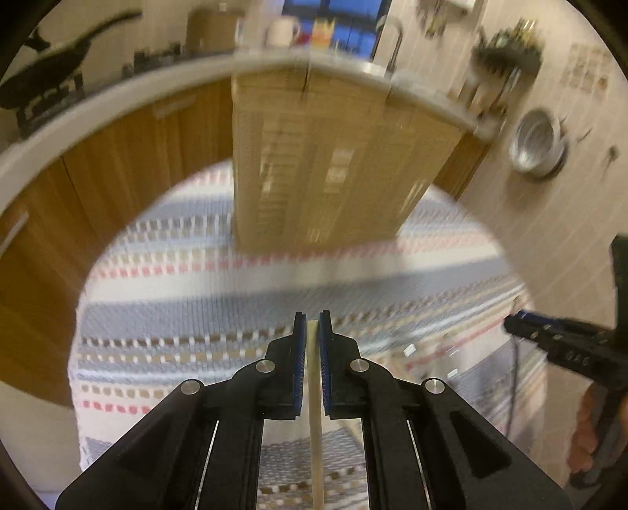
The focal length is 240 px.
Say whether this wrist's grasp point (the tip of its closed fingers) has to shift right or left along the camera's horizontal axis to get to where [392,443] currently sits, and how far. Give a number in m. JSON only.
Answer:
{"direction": "right", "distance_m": 0.021}

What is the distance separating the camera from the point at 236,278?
0.202 m

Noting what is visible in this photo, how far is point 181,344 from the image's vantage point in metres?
0.158

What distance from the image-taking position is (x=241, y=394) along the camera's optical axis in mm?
64

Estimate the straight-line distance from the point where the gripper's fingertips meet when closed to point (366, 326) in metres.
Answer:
0.088

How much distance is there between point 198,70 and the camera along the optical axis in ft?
1.289

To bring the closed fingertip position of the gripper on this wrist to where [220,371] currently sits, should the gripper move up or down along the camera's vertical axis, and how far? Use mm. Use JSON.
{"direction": "down", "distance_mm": 47}

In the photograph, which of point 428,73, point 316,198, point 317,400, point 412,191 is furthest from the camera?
point 428,73

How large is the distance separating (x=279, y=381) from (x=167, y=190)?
0.640 meters

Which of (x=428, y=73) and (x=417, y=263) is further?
(x=428, y=73)

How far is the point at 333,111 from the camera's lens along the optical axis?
0.123 m

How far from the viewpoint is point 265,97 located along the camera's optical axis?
0.352 ft

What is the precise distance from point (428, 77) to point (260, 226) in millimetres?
1680

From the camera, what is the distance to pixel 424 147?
0.539 feet

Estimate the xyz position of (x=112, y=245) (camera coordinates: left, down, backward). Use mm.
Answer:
(210, -16, -186)

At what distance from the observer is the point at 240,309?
18.7cm

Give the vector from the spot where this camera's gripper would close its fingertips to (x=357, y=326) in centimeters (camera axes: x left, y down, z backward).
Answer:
(-3.7, 2.3, -6.9)

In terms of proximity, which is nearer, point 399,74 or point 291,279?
point 291,279

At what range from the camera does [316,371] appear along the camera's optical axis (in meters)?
0.121

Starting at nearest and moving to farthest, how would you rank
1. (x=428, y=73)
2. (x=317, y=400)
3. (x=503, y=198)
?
(x=317, y=400) → (x=503, y=198) → (x=428, y=73)

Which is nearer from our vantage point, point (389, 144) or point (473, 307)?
point (389, 144)

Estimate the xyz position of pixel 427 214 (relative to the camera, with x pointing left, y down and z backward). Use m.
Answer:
(-0.166, -0.067, -0.322)

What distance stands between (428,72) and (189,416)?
1.807 meters

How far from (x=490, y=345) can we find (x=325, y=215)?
0.240m

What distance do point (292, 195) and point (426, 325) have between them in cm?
17.3

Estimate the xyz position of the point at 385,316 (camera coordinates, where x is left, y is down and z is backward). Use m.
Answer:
(-0.065, 0.052, -0.211)

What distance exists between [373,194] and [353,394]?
167 mm
